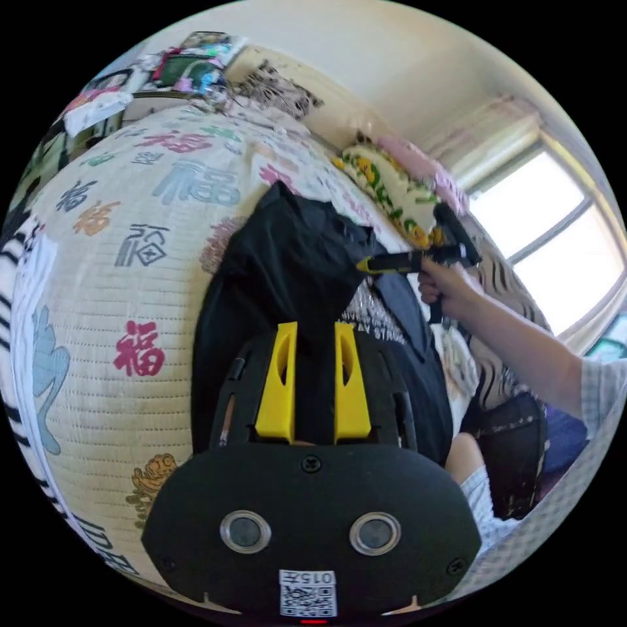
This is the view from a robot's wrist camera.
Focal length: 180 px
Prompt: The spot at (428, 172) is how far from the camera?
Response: ~0.759 metres

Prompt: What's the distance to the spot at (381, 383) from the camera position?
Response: ~0.078 metres

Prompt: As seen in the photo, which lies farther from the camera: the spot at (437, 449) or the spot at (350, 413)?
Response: The spot at (437, 449)

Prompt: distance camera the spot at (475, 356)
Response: ~0.777 metres

